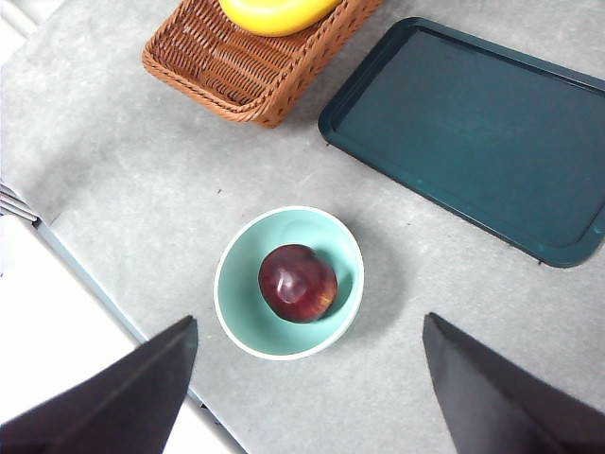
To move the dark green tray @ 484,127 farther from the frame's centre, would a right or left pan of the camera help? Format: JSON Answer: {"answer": "left"}
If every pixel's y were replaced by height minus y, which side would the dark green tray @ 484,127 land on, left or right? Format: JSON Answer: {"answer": "right"}
